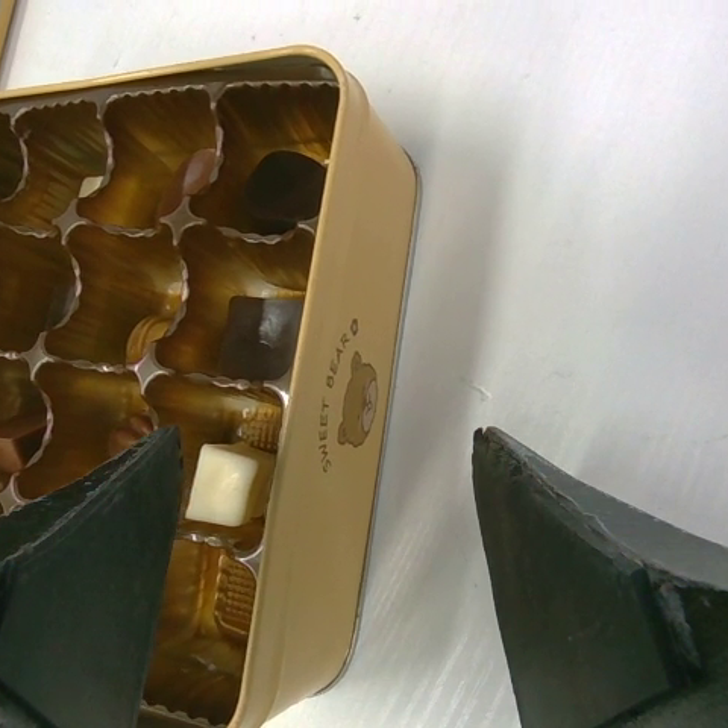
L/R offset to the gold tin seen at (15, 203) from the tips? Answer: 11.1 cm to the left
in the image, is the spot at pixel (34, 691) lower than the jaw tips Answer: yes
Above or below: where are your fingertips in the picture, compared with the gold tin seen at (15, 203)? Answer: below
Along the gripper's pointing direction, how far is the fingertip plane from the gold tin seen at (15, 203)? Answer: 11.1 cm
